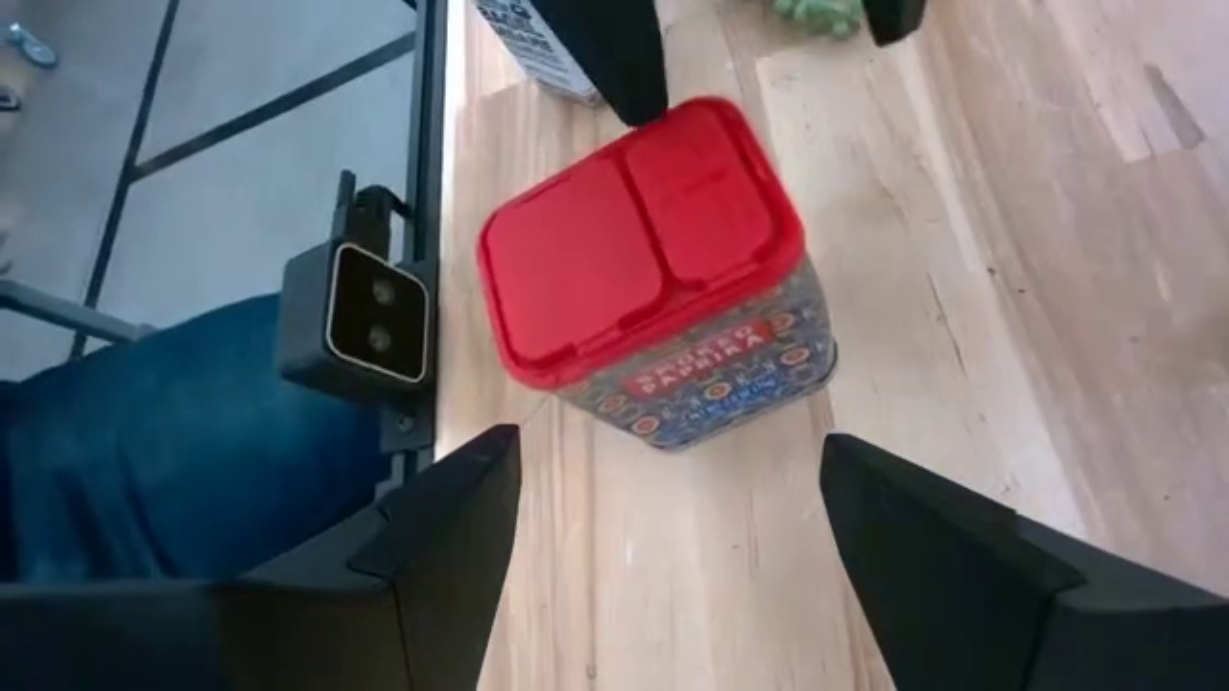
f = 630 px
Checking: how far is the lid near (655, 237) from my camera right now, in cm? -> Seen from the camera, the lid near (655, 237) lies at a depth of 12 cm.
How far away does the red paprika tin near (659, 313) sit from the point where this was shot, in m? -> Looking through the camera, the red paprika tin near (659, 313) is about 0.12 m away.
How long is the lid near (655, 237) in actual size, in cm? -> The actual length of the lid near (655, 237) is close to 6 cm.
